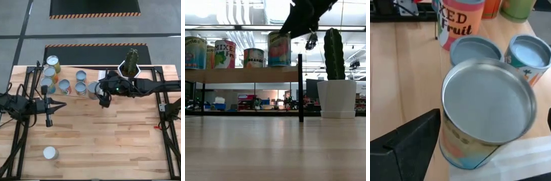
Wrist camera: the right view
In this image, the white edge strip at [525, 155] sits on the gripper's right.
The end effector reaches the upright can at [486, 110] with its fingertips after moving 0.8 centimetres left, 0.7 centimetres up and 0.2 centimetres back.
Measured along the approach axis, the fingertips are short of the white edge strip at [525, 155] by 5.9 centimetres.
